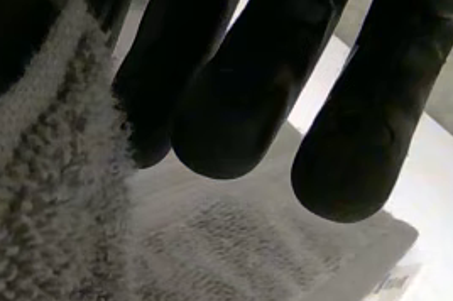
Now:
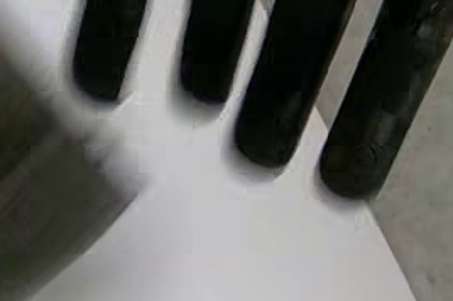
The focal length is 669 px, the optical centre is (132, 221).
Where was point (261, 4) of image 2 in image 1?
hidden
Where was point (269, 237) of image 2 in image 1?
out of view
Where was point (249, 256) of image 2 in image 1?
out of view
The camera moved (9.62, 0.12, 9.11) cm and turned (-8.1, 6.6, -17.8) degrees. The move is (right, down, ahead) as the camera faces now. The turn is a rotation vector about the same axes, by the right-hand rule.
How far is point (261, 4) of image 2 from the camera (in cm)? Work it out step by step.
In image 1: hidden, so can't triangulate
Estimated depth ≈ 55.7 cm
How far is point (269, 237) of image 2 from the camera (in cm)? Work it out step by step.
In image 1: out of view, so can't triangulate
Estimated depth ≈ 38.6 cm
